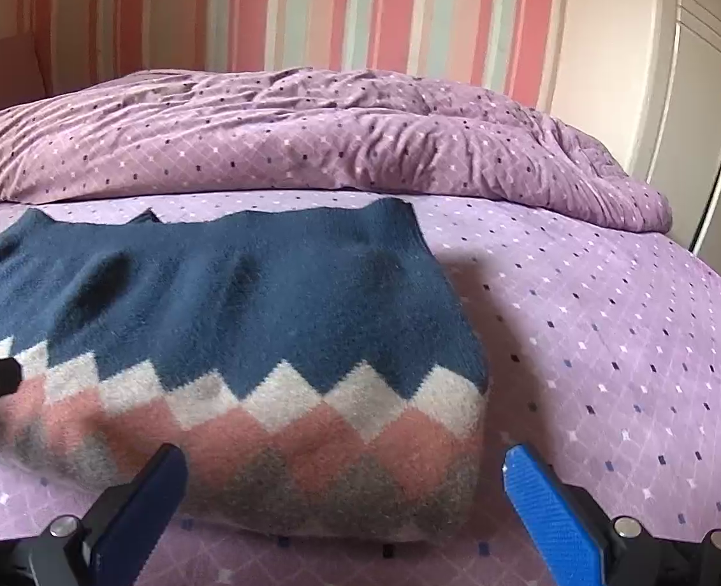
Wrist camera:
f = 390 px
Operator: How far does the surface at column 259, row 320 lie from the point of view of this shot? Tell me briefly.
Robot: Roughly 25 cm from the viewpoint.
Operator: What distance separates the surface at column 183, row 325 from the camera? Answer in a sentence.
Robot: I'd say 24 cm.
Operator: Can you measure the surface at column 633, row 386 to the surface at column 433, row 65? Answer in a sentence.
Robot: That's roughly 138 cm.
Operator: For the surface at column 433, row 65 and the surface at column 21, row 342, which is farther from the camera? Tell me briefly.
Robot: the surface at column 433, row 65
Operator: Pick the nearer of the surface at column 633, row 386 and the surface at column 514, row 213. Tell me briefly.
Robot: The surface at column 633, row 386, it seems.
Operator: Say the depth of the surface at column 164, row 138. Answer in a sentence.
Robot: The camera is 52 cm from the surface at column 164, row 138.
